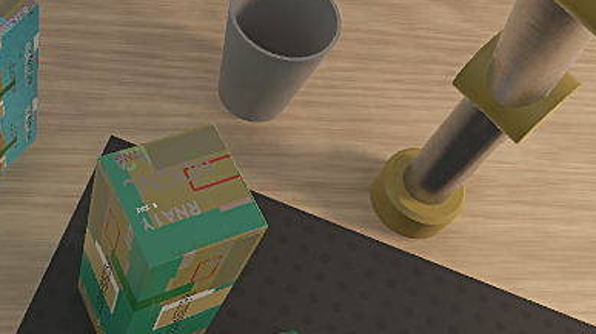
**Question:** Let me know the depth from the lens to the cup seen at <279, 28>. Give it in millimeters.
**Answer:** 683

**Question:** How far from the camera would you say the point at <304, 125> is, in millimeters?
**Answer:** 702

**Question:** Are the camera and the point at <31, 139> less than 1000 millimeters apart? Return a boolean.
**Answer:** True

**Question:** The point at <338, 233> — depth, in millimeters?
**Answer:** 657

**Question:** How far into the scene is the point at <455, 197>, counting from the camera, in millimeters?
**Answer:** 664

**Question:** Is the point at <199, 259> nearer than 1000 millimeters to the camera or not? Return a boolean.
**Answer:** True

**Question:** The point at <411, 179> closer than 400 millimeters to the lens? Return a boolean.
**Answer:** False

